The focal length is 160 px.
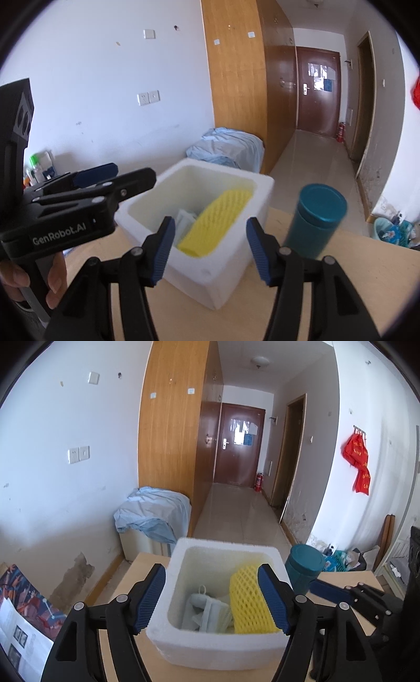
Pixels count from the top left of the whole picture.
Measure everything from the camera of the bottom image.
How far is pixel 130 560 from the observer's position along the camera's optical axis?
1.382m

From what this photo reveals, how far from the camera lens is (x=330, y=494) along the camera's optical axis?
4.121ft

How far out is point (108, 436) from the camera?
885 millimetres

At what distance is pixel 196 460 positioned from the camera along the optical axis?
1.427 meters

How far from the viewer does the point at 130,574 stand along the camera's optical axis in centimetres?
38.3

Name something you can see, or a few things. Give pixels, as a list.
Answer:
- yellow foam net (249, 603)

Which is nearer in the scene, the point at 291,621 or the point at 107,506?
the point at 291,621

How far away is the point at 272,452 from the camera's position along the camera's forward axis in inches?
119.34

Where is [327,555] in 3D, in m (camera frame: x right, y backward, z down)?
(1.347, -1.504, 0.365)

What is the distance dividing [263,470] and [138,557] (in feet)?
12.428

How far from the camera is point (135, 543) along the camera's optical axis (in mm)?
1250

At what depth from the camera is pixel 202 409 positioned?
1.224 meters

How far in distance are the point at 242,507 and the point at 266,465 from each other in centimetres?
142.1

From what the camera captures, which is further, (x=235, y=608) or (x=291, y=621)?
(x=235, y=608)

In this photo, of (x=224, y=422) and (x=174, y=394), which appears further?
(x=224, y=422)

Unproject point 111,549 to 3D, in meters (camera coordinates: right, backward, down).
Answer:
(-0.855, -1.179, 0.224)

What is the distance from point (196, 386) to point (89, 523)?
140.2 cm

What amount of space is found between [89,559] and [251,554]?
115.4 centimetres
